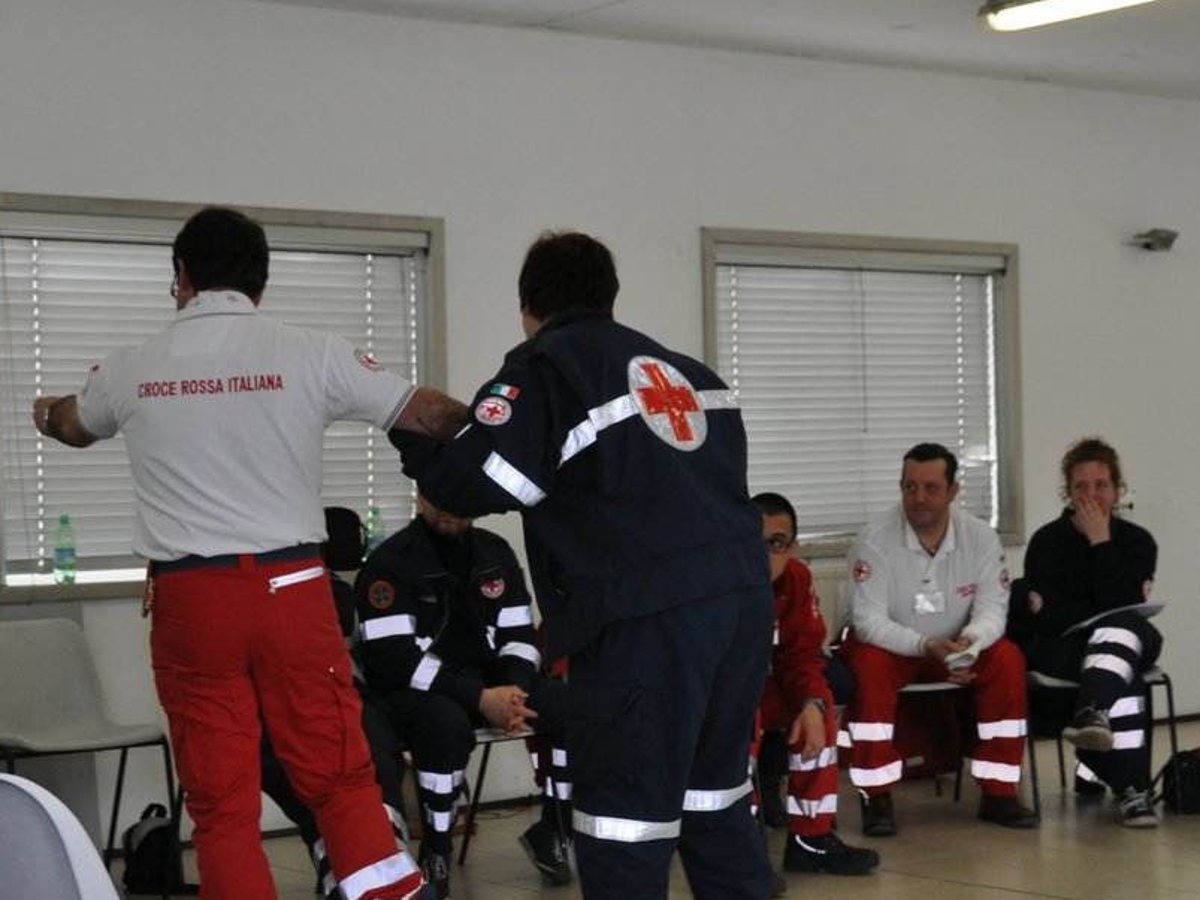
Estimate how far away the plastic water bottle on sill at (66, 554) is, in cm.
699.2
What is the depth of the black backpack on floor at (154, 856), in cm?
621.1
